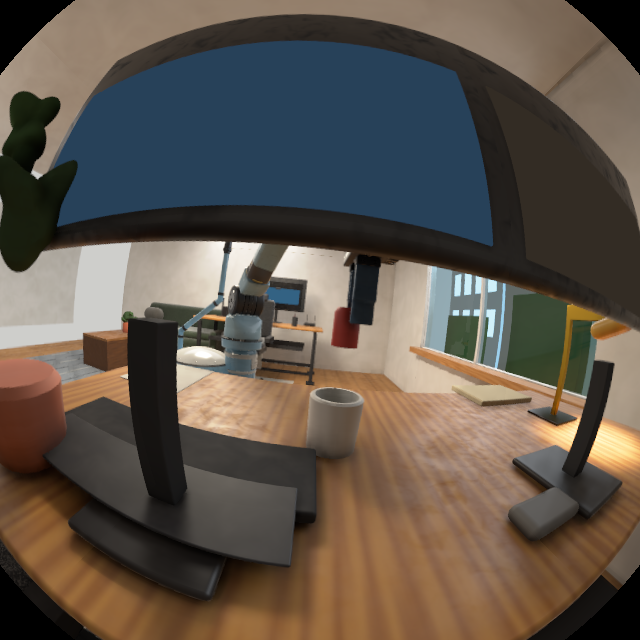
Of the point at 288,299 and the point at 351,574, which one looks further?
the point at 288,299

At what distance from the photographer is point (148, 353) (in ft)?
0.45

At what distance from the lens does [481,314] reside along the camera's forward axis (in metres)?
1.79

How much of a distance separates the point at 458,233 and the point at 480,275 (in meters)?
0.04

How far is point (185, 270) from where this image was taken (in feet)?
14.01

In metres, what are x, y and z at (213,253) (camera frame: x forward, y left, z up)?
(4.274, 2.061, 1.287)

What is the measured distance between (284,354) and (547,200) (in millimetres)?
4360

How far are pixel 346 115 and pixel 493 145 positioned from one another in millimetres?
136

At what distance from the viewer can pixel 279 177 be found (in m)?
0.13

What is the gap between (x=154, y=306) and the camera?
4.04 metres

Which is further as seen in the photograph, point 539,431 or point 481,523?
point 539,431

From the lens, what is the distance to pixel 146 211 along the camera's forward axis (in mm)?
134

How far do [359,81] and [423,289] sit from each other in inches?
126.58

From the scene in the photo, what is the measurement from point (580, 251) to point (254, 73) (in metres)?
0.36

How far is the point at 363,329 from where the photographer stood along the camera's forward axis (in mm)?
4365

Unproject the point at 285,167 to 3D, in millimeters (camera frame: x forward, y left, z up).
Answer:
(133, 22, 98)

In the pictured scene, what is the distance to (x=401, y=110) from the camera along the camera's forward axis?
0.438 feet

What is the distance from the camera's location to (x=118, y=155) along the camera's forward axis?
12.9 centimetres

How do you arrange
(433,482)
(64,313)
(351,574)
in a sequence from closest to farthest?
(351,574) < (433,482) < (64,313)

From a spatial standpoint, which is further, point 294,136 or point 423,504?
point 423,504

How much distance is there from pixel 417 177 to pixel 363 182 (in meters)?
0.04

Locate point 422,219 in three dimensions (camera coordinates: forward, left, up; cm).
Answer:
(13.6, -6.5, 6.4)

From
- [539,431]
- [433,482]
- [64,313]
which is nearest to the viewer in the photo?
[433,482]
